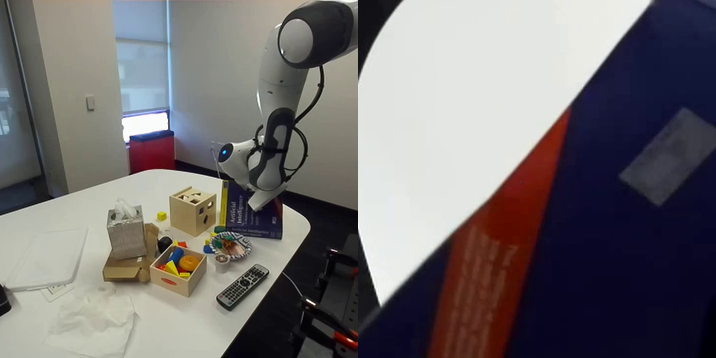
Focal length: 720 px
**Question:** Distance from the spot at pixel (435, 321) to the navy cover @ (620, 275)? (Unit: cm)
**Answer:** 4.6cm.

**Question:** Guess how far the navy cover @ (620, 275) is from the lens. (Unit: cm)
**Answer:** 18.0cm.

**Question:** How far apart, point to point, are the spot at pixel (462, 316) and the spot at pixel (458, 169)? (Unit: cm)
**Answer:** 18.1cm.

